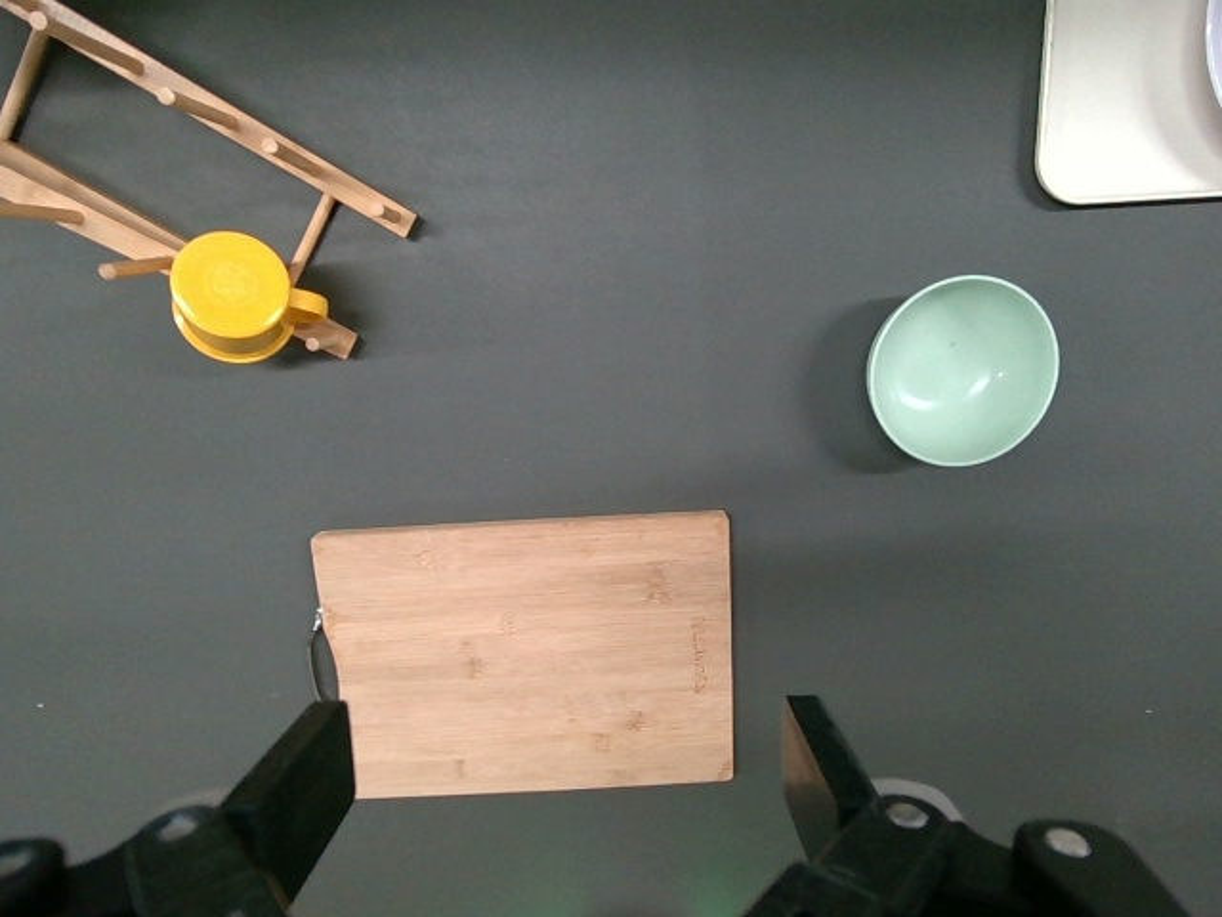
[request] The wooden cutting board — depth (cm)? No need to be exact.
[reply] 61 centimeters
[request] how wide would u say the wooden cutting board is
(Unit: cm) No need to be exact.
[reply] 32 centimeters
